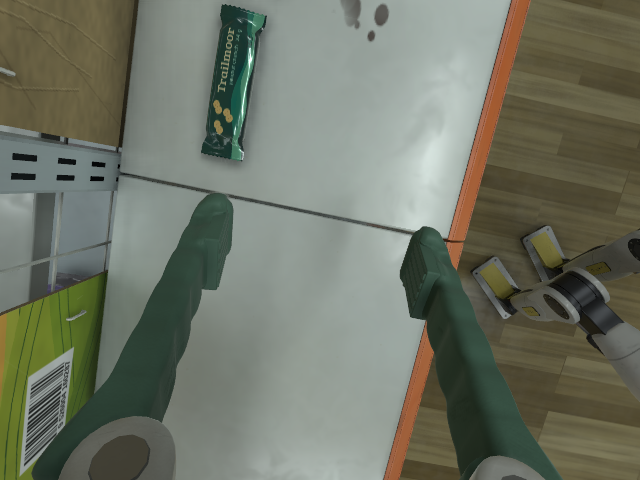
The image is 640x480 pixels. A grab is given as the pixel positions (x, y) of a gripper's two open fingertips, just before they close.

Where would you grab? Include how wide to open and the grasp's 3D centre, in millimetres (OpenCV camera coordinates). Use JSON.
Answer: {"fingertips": [[200, 80], [267, 94]], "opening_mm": 52, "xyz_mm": [-65, -117, 262]}

